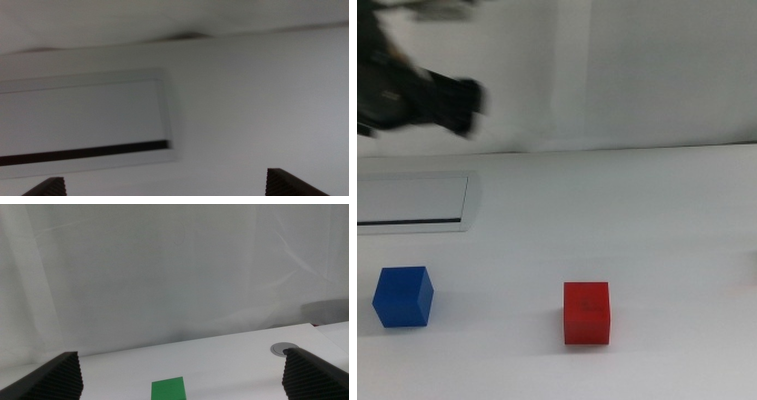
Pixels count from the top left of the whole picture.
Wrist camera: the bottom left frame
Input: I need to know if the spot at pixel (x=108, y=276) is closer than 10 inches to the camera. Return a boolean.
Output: false
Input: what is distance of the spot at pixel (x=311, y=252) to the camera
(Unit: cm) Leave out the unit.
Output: 60.0
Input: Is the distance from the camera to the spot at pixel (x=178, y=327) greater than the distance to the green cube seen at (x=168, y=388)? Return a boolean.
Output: true
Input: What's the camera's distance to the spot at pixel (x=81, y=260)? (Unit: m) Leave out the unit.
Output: 0.542
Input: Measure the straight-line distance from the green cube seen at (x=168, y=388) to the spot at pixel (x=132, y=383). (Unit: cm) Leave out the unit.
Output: 13.1
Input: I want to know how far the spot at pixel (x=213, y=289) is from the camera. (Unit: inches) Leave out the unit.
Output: 23.5
